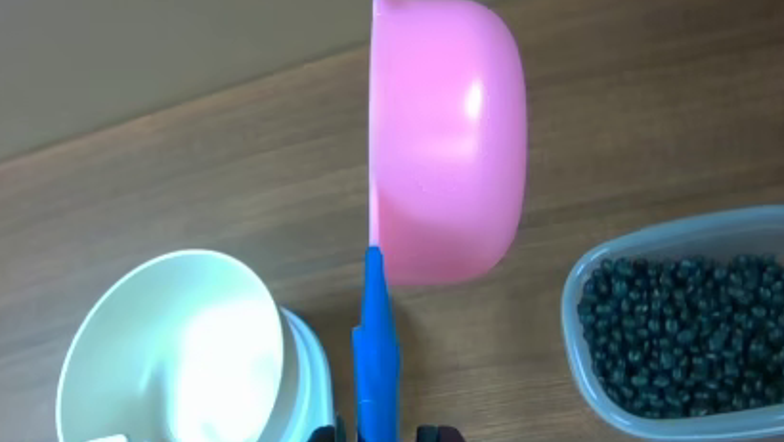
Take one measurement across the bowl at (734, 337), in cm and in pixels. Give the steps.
Real span ≈ 12.2 cm
Edges: (714, 215), (751, 436)
Span in the image = √((751 - 714)² + (436 - 215)²) = 224 px
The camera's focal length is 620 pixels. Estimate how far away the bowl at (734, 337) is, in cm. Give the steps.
Depth = focal length × real span / span in the image = 620 × 12.2 / 224 = 33.8 cm
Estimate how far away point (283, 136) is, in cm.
59.0
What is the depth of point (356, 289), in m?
0.494
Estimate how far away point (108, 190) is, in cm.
63.4
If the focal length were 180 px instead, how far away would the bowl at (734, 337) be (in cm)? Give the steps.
Depth = focal length × real span / span in the image = 180 × 12.2 / 224 = 9.8 cm
